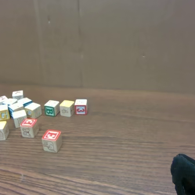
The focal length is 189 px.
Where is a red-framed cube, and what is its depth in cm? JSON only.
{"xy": [51, 140], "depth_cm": 36.1}
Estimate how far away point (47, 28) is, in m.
0.597
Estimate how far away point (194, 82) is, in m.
0.556
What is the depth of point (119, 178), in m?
0.309
